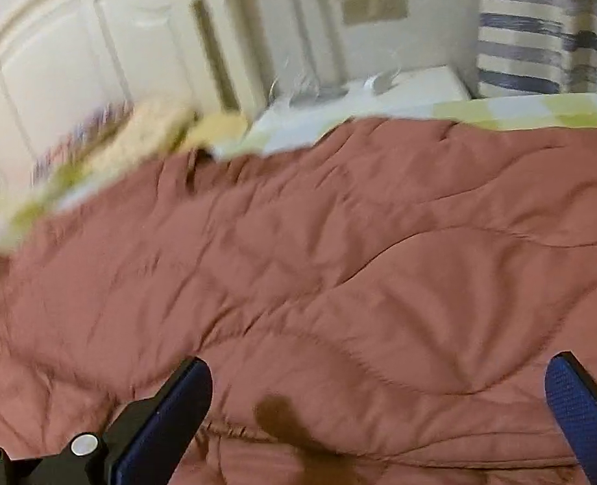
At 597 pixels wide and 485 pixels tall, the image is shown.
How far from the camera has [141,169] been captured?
408 mm

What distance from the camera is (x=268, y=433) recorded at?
140 mm

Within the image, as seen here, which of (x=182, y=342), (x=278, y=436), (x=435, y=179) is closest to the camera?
(x=278, y=436)

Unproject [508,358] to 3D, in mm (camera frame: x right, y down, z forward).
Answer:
(70, 40, 119)

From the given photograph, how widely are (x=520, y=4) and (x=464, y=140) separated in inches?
24.60

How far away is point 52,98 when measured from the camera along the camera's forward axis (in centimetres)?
127.3

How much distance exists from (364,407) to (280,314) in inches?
2.07

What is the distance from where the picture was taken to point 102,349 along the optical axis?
0.598 ft

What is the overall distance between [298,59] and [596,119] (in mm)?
930

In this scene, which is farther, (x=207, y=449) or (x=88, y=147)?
(x=88, y=147)

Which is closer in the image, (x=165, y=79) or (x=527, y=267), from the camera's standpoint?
(x=527, y=267)

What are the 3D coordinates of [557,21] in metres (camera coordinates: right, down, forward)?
(0.433, -0.403, 0.519)

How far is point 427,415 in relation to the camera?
0.117 metres

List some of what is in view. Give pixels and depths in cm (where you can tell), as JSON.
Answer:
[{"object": "cream headboard", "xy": [52, 47]}, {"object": "quilted pink coat", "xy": [352, 273], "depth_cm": 17.2}]

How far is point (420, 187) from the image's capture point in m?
0.198

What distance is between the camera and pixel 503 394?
4.38 inches

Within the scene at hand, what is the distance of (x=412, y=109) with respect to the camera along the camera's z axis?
1.305 ft

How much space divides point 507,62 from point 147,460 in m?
0.843
